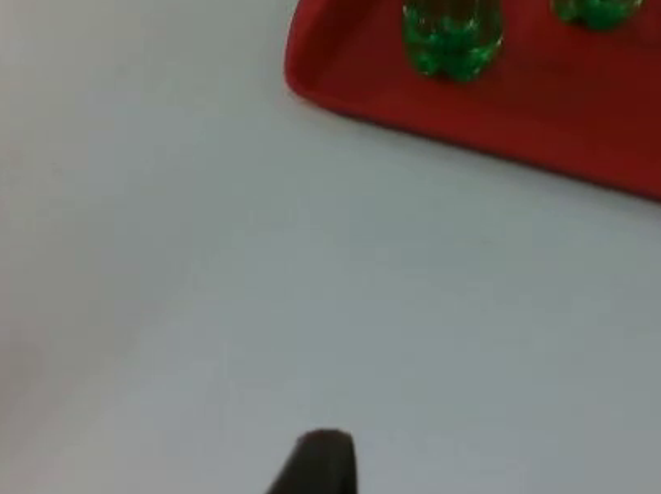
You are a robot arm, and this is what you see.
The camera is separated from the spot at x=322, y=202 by 22 inches.
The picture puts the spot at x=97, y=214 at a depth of 22 inches.
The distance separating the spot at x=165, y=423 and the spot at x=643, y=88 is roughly 14 inches.
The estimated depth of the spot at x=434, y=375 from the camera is 19 inches.
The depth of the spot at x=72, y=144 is 24 inches.
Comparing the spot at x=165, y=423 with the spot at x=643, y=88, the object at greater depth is the spot at x=643, y=88.
